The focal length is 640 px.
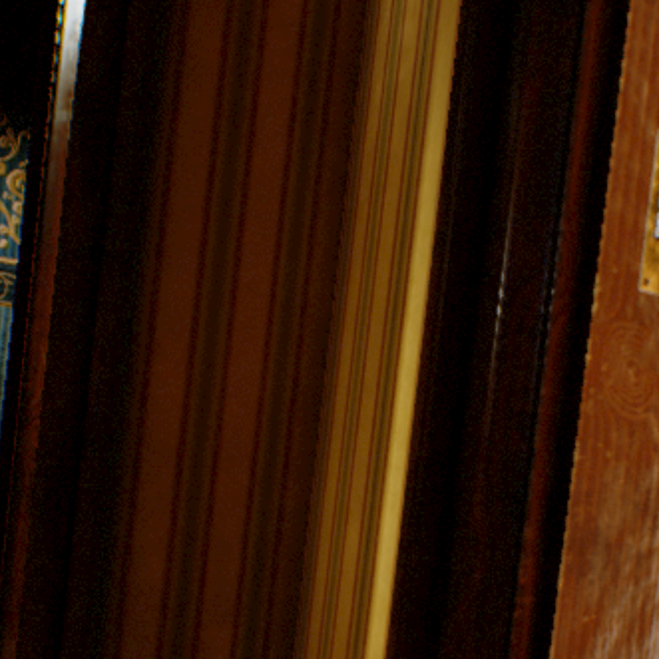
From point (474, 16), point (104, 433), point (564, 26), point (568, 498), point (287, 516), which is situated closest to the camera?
point (568, 498)

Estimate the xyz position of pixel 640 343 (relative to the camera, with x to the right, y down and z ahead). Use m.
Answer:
(0.37, 0.02, 0.73)

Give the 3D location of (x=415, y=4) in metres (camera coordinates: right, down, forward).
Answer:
(0.17, -0.60, 1.33)

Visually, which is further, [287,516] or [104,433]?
[287,516]

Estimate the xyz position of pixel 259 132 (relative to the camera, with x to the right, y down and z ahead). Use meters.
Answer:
(-0.14, -0.42, 1.54)

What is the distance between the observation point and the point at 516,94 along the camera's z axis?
821 mm

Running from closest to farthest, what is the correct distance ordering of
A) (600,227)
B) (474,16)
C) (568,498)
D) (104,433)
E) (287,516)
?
(568,498) < (600,227) < (474,16) < (104,433) < (287,516)

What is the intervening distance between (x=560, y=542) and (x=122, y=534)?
0.99m

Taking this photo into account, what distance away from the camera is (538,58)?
2.62 feet

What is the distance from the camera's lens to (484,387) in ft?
2.51

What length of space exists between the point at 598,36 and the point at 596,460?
0.49 metres

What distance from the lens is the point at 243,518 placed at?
1430 millimetres

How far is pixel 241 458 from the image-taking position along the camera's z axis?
144 cm

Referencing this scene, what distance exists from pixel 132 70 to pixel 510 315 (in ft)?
3.14

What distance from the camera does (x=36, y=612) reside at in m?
1.24

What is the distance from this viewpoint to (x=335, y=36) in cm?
162

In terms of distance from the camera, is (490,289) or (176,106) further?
(176,106)

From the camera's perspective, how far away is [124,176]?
134 cm

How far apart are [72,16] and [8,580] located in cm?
108

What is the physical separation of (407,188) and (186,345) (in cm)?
58

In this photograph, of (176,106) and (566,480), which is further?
(176,106)

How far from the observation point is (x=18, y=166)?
2.95 meters

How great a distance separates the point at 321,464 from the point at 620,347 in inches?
33.8
